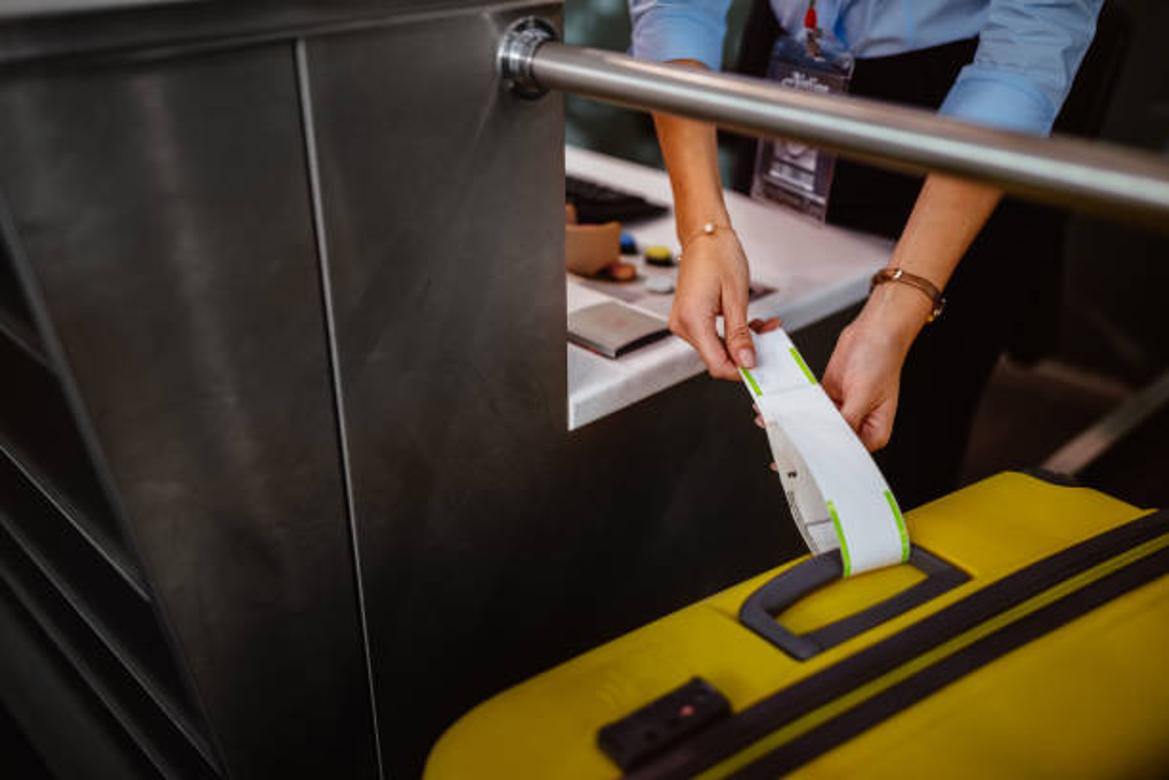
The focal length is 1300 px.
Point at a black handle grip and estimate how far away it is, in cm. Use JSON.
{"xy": [849, 626], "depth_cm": 95.8}
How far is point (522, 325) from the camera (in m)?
1.063
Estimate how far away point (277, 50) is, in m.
0.857
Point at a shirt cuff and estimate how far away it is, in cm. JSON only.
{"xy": [999, 102], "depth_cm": 117.3}
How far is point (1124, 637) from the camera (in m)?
0.925
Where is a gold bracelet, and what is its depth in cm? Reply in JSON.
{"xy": [915, 285], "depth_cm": 116.4}
